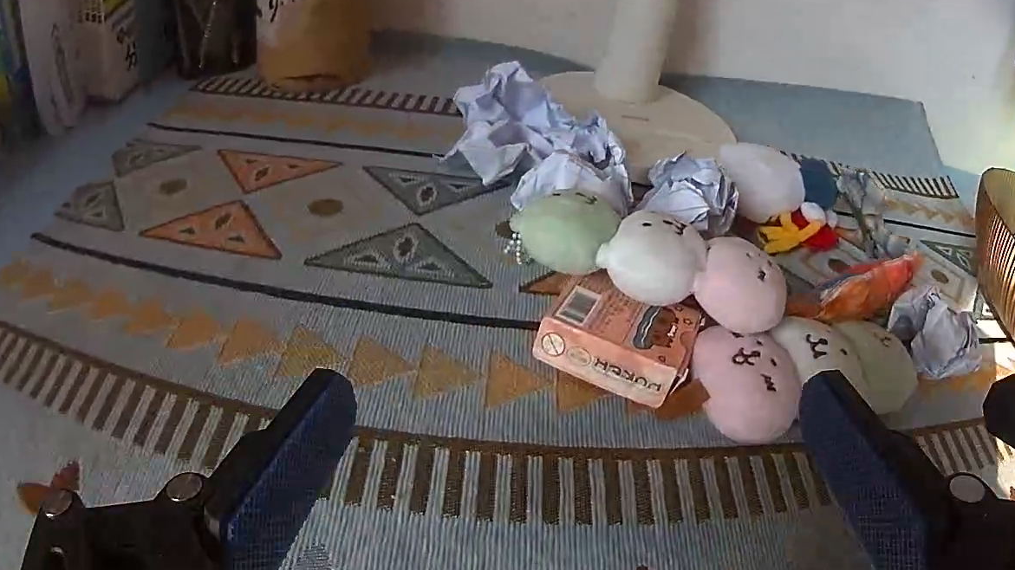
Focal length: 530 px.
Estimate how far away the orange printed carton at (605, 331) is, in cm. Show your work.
True size ≈ 5.6 cm
Edge pixels: (551, 310), (689, 364)
Size in pixels = sqrt((689 - 551)^2 + (364 - 310)^2) = 148 px
Distance = focal length * true size / size in pixels = 530 * 5.6 / 148 = 20.1 cm
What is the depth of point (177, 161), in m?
0.255
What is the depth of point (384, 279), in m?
0.222
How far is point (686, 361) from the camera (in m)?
0.190
